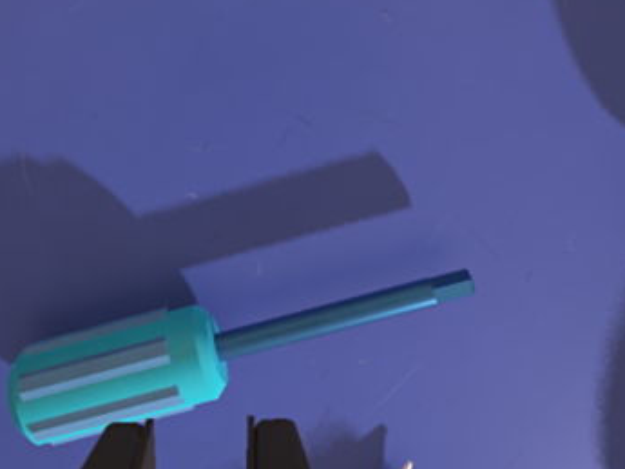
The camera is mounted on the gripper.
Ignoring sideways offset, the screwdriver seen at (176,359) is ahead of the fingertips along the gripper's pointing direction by six centimetres.
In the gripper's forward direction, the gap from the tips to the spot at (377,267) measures nine centimetres.
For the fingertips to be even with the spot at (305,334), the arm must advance seven centimetres.
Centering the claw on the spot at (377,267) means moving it four centimetres to the right and zero centimetres up.
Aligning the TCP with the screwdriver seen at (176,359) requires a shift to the left.
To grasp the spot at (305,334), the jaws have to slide right.
